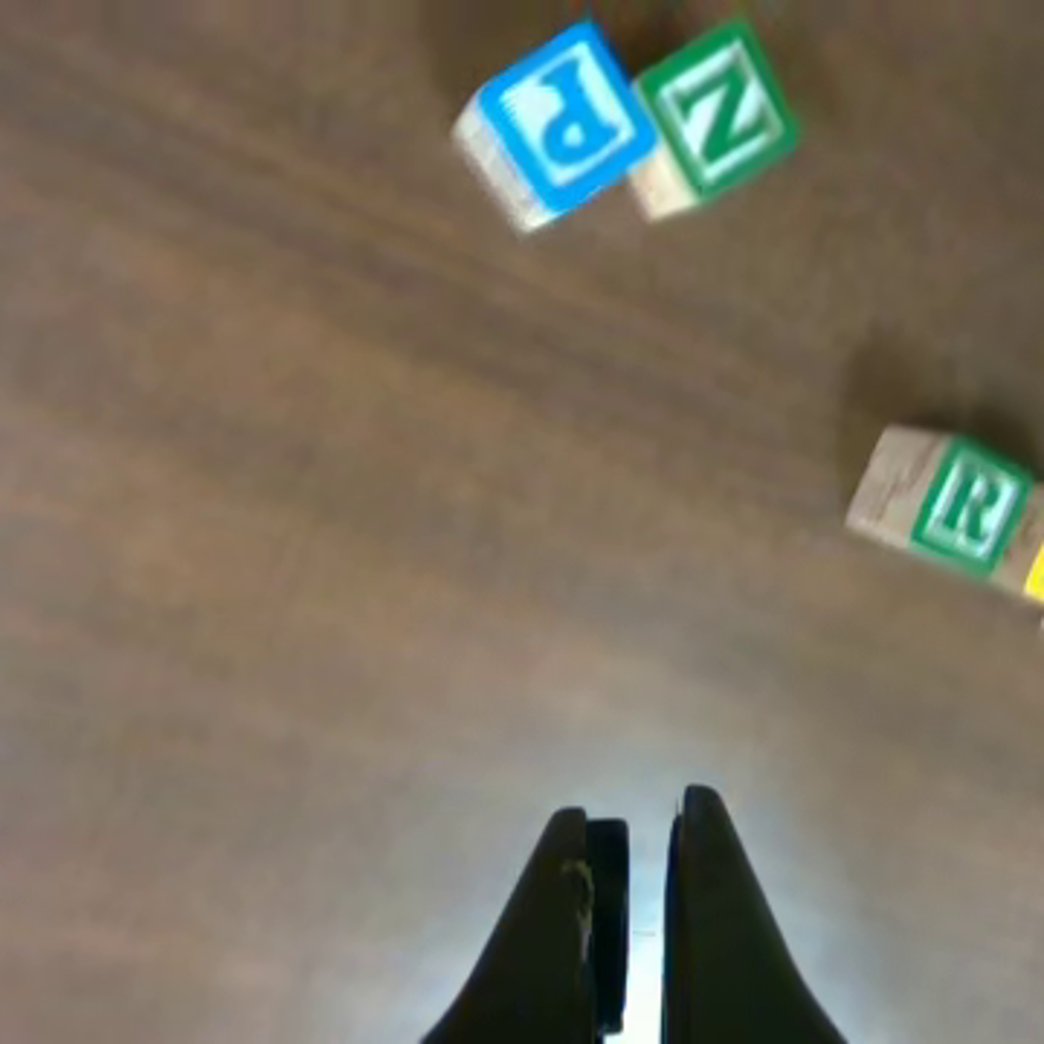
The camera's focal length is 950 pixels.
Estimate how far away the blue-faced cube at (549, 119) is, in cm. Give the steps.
Actual size: about 3.1 cm
Edges: (514, 65), (599, 193)
Size in the image = sqrt((599 - 514)^2 + (193 - 65)^2) = 154 px
Depth = focal length * actual size / size in the image = 950 * 3.1 / 154 = 19.1 cm
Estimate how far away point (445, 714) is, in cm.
24.7
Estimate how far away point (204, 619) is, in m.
0.225
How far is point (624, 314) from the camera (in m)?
0.240
